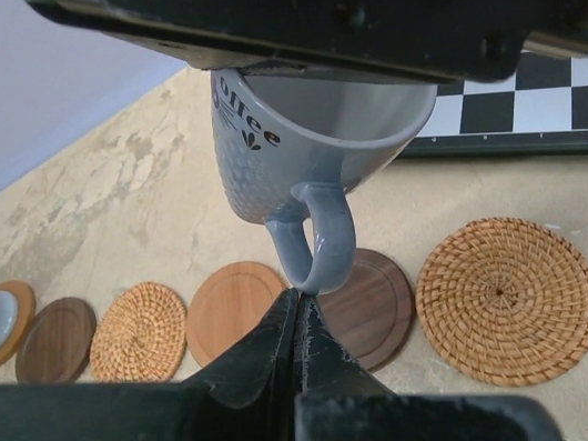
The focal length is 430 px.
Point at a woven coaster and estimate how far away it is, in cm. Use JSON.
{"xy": [509, 297], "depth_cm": 26.6}
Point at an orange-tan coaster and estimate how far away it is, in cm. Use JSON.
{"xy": [23, 293], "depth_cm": 43.4}
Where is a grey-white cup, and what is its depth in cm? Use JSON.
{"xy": [297, 141], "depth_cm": 11.3}
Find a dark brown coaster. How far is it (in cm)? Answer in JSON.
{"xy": [368, 313], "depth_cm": 29.5}
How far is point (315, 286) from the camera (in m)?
0.130
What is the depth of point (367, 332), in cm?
28.9
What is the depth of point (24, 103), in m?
0.505
